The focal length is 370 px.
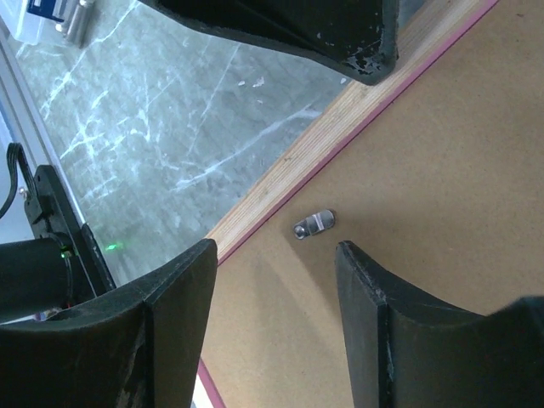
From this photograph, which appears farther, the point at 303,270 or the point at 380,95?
the point at 303,270

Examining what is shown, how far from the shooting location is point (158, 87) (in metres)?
0.248

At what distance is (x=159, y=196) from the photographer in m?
0.257

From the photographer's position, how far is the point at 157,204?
258 mm

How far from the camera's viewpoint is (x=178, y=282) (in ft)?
0.329

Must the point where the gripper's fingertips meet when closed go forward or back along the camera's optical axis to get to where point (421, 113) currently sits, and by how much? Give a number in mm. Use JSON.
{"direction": "back", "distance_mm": 19}

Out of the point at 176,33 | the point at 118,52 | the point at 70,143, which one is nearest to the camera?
the point at 176,33

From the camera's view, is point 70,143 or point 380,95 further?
point 70,143

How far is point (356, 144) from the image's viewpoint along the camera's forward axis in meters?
0.147

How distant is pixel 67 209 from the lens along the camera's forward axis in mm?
338

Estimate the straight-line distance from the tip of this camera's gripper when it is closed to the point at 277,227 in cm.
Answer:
3.0

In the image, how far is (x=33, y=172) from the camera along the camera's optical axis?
15.13 inches

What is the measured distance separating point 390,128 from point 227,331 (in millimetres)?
142

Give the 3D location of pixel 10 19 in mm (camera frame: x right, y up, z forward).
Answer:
(-193, 137, 279)

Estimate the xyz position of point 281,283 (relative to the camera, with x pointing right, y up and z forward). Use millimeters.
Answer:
(5, -39, 182)

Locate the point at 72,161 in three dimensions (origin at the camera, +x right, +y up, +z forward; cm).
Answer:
(-17.7, 3.8, 33.5)

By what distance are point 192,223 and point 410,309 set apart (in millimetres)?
179

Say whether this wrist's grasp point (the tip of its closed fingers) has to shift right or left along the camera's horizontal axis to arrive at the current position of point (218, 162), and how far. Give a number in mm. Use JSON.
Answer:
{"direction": "left", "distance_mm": 33}

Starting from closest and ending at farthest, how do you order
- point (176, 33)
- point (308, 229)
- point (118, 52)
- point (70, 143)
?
point (308, 229)
point (176, 33)
point (118, 52)
point (70, 143)

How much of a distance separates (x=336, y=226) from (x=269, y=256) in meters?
0.044

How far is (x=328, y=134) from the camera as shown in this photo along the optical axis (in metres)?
0.147

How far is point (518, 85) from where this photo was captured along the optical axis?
0.111m

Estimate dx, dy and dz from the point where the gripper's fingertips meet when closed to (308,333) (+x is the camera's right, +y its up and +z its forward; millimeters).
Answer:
(16, -43, 24)

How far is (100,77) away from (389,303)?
11.53 inches

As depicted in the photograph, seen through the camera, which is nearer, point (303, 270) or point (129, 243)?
point (303, 270)

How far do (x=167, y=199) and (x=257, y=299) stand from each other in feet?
0.328

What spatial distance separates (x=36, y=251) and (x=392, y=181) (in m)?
0.293
